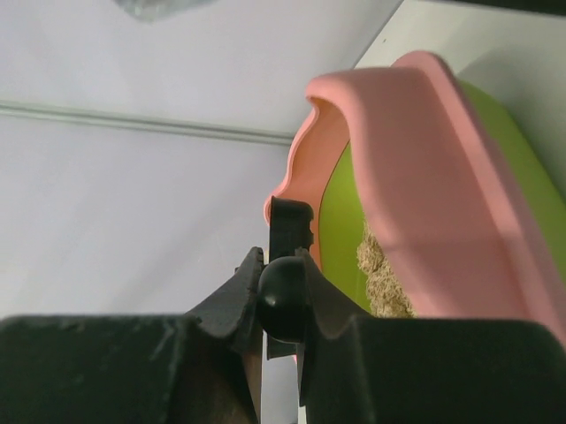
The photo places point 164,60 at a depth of 621 mm.
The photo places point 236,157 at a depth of 914 mm.
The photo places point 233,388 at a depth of 61 mm.
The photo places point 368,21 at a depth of 510 mm.
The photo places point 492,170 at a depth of 182 mm.
